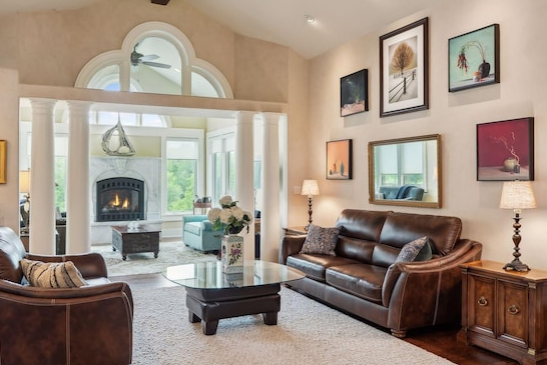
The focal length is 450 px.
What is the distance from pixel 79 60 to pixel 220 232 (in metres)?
4.01

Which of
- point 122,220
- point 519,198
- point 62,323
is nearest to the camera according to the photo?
point 62,323

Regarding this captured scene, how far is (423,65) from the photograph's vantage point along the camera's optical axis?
534 cm

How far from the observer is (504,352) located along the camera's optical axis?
376 cm

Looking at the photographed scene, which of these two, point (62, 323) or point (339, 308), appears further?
point (339, 308)

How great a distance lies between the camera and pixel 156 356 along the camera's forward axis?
365 centimetres

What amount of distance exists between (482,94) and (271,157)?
3.56 metres

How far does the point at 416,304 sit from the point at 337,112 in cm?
351

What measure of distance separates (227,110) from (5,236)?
4.03 metres

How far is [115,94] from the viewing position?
6432 mm

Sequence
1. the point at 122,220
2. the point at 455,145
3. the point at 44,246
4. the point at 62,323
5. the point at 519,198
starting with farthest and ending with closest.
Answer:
the point at 122,220
the point at 44,246
the point at 455,145
the point at 519,198
the point at 62,323

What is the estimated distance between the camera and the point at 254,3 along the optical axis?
642 centimetres

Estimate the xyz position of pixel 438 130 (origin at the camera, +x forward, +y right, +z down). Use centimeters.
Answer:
(517, 186, -59)

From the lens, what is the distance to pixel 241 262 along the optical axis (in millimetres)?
4726

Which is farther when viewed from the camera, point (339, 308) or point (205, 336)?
point (339, 308)

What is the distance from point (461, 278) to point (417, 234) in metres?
0.71

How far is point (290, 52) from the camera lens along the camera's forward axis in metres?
7.50

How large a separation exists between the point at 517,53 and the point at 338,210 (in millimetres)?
3314

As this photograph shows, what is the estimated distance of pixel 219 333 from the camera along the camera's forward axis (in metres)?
4.19

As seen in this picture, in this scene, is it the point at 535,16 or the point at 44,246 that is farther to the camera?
the point at 44,246

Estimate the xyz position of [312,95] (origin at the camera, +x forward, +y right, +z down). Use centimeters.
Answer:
(756, 64, -145)

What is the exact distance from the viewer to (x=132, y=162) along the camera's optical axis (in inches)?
416

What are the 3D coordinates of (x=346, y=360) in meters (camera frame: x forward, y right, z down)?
(3.62, 0.57, 1.41)
